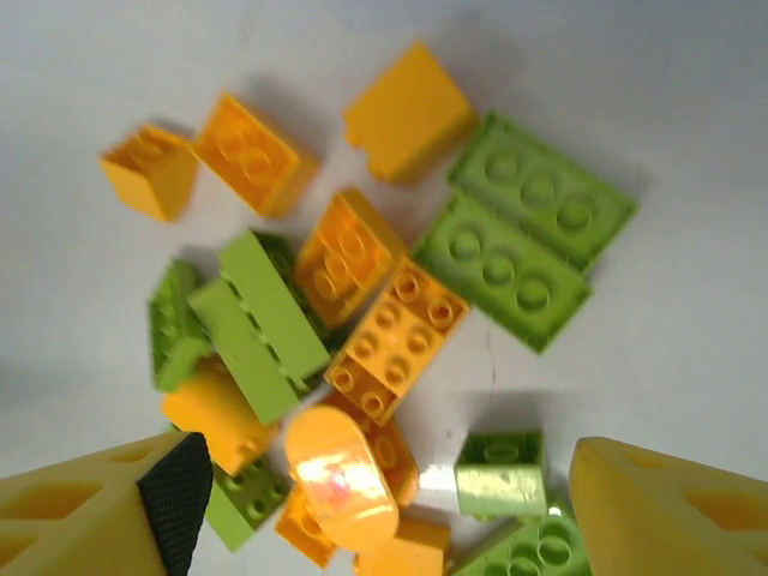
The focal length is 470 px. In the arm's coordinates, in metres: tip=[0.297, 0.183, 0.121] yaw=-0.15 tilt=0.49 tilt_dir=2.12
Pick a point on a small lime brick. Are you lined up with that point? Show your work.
Small lime brick: at (503, 474)
Where the gripper would land: (472, 344)
Error right in the image ≈ 0.016 m
Error up in the image ≈ -0.039 m
Image right, in the arm's axes = (cos(yaw), sin(yaw)) = (cos(-0.15), sin(-0.15)) = (0.989, -0.149)
Image up, in the arm's axes = (-sin(yaw), cos(yaw)) = (0.149, 0.989)
Move = error right × image right + error up × image up = 0.016 × (0.989, -0.149) + (-0.039) × (0.149, 0.989) = (0.010, -0.041) m
Target = tip + move = (0.297, 0.183) + (0.010, -0.041) = (0.307, 0.142) m
Length of the move = √(0.010² + (-0.041)²) = 0.042 m
Lined up (within 0.02 m)? 0.042 ≥ 0.02, so no
